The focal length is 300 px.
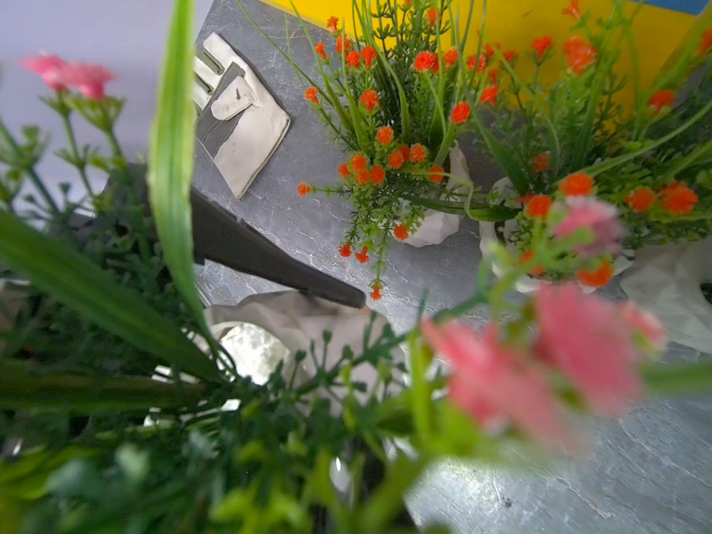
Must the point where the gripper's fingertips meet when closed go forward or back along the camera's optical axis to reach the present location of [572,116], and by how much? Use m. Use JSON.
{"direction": "forward", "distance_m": 0.032}

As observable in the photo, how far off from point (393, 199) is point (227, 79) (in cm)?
40.1

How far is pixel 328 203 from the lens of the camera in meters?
0.350

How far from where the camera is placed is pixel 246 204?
0.402m

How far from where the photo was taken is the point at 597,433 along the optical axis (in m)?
0.241

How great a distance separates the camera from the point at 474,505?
0.268 meters

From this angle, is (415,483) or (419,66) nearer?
(415,483)

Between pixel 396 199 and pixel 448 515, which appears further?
pixel 448 515

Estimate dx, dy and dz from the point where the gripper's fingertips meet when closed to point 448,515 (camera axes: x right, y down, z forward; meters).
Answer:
(0.086, 0.155, 0.178)

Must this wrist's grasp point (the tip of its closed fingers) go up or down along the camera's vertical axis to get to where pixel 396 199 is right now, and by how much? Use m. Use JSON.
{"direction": "up", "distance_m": 0.085}

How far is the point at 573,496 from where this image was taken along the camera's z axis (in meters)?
0.243

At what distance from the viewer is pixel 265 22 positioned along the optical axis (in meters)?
0.416

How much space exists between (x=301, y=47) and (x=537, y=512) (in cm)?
51.7

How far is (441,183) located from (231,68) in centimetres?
41.5

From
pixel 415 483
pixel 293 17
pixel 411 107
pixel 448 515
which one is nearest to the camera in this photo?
pixel 415 483

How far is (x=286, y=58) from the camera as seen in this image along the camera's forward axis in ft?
1.295

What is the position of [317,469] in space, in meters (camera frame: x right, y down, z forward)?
(-0.009, 0.042, 0.067)

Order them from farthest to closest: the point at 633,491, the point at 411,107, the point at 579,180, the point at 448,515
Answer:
1. the point at 448,515
2. the point at 633,491
3. the point at 411,107
4. the point at 579,180

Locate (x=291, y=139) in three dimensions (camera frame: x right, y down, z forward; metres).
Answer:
(-0.084, -0.155, 0.379)

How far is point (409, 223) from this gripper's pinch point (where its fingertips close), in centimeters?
11.5

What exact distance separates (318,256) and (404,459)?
0.949 ft

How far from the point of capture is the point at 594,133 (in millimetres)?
130

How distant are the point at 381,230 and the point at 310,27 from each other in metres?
0.346

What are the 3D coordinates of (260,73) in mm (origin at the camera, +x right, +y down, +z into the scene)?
(-138, -258, 412)

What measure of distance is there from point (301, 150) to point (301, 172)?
2.7cm

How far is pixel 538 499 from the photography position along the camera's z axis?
0.825 feet

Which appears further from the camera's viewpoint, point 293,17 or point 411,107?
point 293,17
